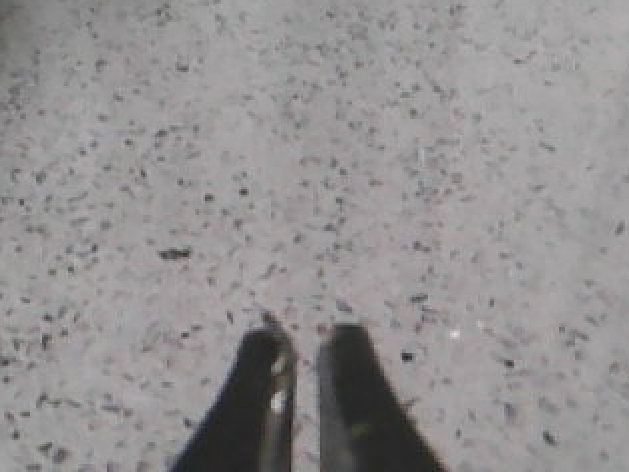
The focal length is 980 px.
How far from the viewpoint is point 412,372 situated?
0.563 feet

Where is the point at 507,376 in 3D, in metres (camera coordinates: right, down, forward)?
(0.033, 0.024, 0.171)

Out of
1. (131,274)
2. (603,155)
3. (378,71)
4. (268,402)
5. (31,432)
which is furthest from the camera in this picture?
(378,71)

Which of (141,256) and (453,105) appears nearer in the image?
(141,256)

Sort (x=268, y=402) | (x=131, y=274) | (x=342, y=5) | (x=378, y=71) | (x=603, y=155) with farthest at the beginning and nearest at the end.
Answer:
(x=342, y=5) > (x=378, y=71) > (x=603, y=155) > (x=131, y=274) > (x=268, y=402)

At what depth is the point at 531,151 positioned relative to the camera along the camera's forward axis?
0.218 metres

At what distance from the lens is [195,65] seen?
0.791 feet

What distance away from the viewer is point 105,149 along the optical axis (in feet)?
0.705

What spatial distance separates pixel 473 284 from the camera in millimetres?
187

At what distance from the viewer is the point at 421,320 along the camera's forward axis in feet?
0.593

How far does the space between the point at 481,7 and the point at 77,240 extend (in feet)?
0.438

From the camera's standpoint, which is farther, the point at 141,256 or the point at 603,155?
the point at 603,155

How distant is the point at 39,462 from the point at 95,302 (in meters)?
0.034

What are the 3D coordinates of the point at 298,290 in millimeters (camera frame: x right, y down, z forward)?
(-3, 10, 185)

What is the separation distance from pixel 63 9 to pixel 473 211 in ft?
0.421

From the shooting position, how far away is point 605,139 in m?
0.222

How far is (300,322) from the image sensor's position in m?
0.179

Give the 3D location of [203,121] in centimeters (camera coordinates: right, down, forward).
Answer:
(-2.5, -2.6, 22.3)

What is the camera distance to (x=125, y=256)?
0.626ft

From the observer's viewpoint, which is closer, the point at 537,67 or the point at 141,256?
the point at 141,256

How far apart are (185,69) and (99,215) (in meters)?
0.056

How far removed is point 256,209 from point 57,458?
0.216 ft
